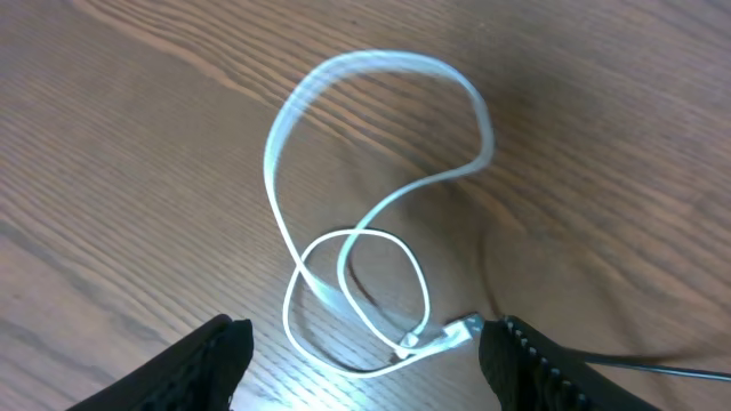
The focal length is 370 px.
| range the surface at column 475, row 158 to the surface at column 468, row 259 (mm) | 74 |
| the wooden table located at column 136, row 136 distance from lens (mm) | 299 |
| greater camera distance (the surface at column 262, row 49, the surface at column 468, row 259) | surface at column 262, row 49 |
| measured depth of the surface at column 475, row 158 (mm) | 270 |
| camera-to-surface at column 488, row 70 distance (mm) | 281 |
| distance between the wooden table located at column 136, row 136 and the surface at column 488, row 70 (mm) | 284 |
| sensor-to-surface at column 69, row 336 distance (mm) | 274 |
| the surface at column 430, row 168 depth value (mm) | 272 |
